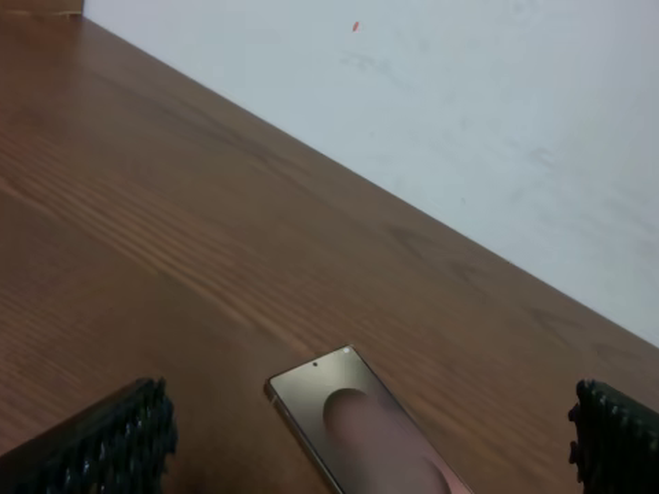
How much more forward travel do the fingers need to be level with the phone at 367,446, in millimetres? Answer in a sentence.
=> Moving straight along its axis, the tool tip reaches the level of the phone at 367,446 after 121 mm.
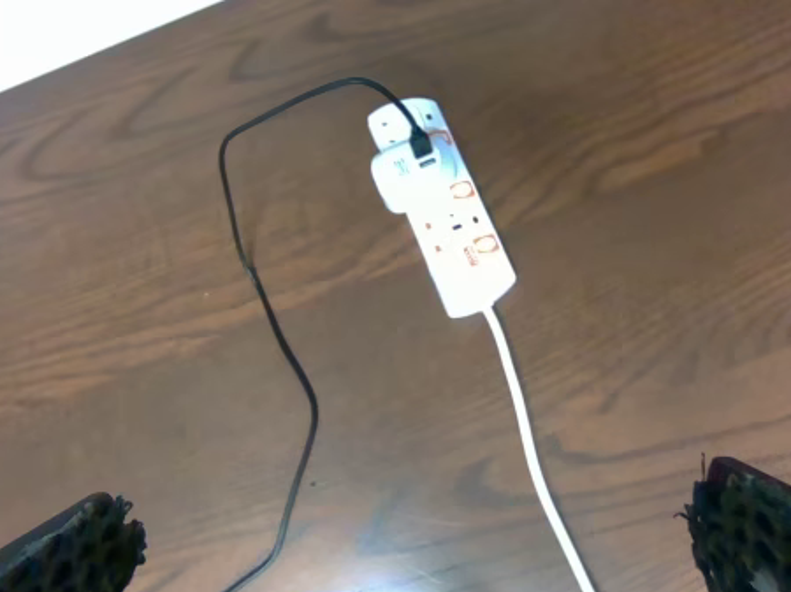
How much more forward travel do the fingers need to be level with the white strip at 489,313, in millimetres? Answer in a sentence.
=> Moving straight along its axis, the tool tip reaches the level of the white strip at 489,313 after 375 mm.
